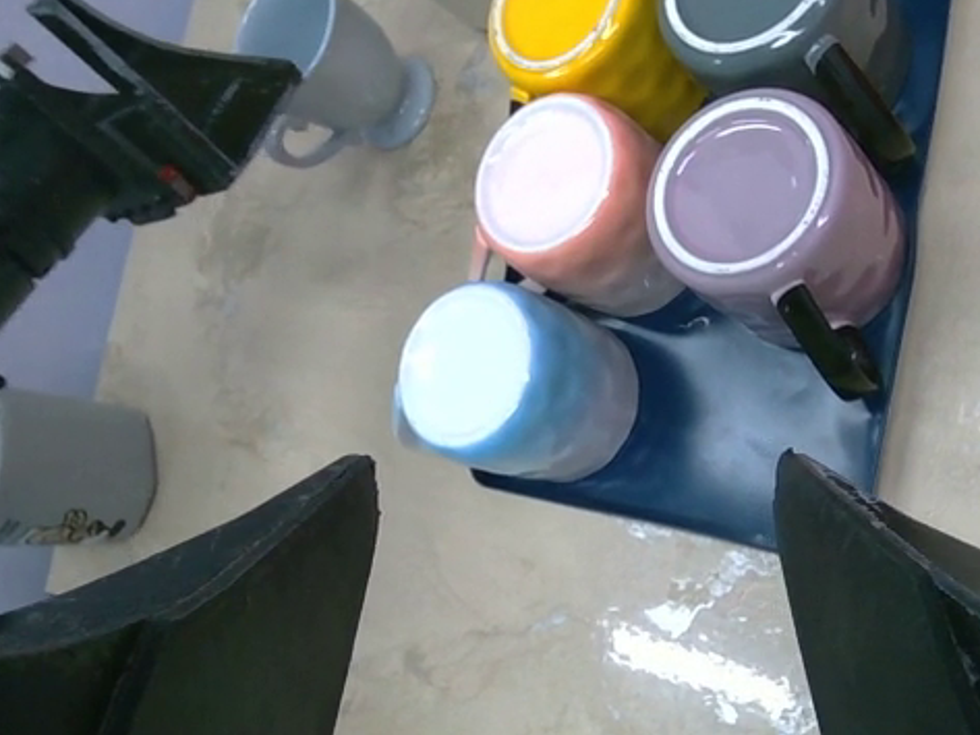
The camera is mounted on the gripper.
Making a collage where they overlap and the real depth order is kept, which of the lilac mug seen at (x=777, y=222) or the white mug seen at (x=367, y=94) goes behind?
The white mug
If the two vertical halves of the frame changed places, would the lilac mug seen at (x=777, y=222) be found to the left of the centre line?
Yes
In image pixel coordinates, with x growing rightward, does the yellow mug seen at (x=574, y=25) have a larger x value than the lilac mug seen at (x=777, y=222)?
No
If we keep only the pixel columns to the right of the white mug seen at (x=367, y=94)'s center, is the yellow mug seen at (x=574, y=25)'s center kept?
Yes
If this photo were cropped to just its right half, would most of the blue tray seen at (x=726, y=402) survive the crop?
Yes
